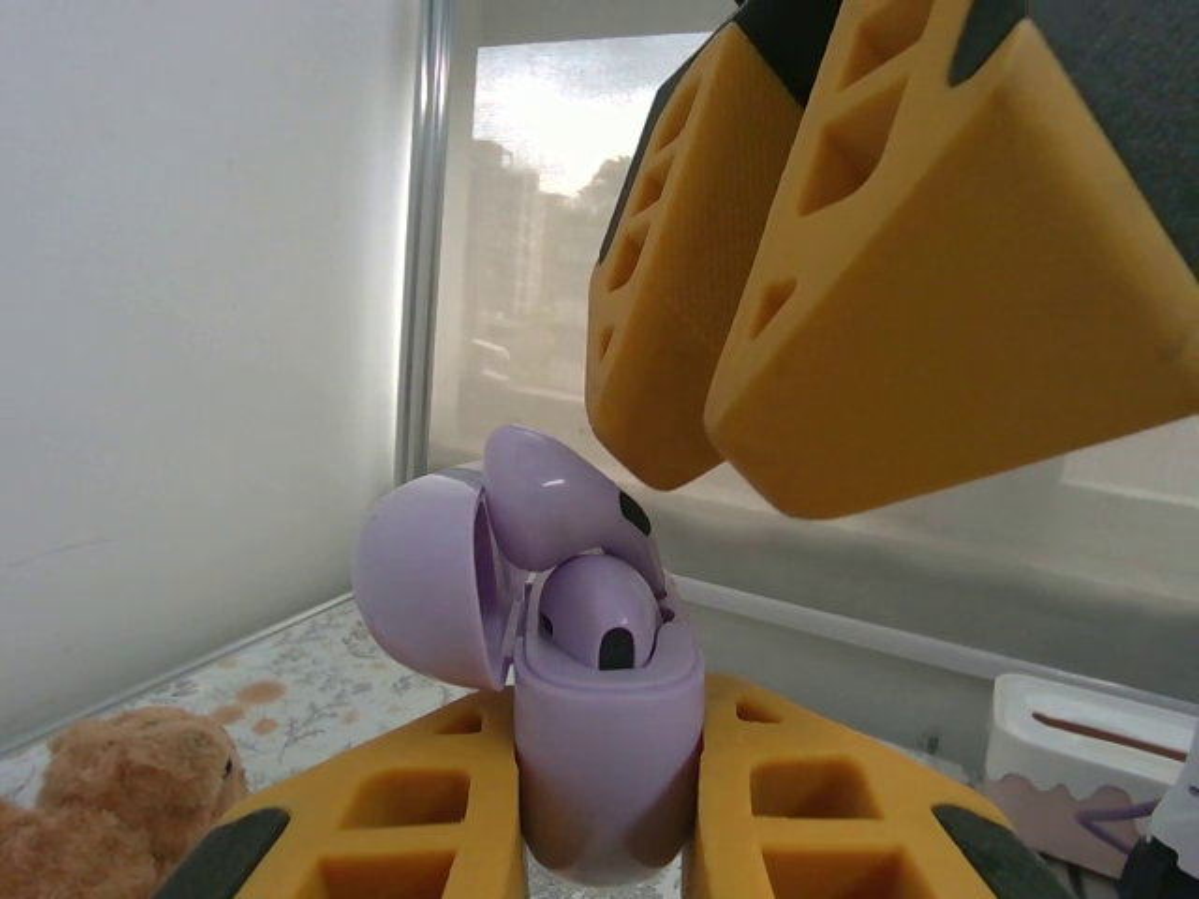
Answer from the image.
- breadth of the seated earbud @ (596, 613): 1.3 cm.
- the lilac charging case @ (606, 748) depth: 6.9 cm.
- distance from camera to the seated earbud @ (596, 613): 7.4 cm.
